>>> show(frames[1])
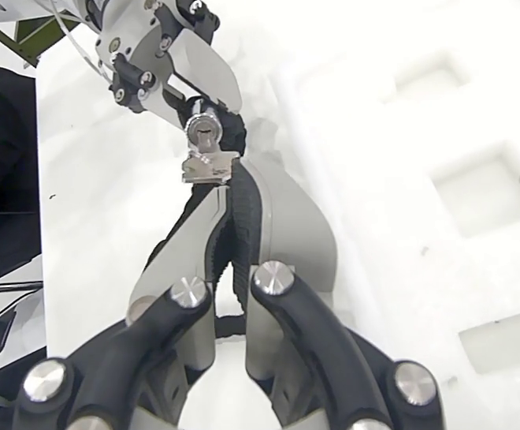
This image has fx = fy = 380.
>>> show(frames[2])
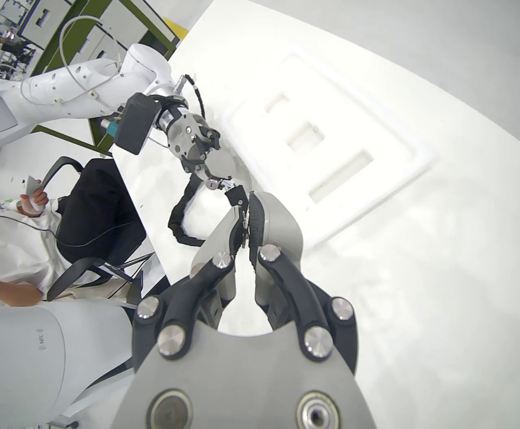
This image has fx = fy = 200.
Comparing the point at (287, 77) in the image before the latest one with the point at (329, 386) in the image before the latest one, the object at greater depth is the point at (287, 77) in the image before the latest one.
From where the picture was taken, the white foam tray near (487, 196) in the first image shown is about 240 millimeters away.
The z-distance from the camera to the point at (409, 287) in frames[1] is 230 millimeters.
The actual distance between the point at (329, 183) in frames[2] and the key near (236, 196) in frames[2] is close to 151 millimeters.
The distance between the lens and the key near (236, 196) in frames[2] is 328 millimeters.
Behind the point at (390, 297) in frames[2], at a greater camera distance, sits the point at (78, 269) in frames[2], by 336 millimeters.
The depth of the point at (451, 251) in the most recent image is 230 millimeters.
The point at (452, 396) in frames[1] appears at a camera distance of 206 millimeters.
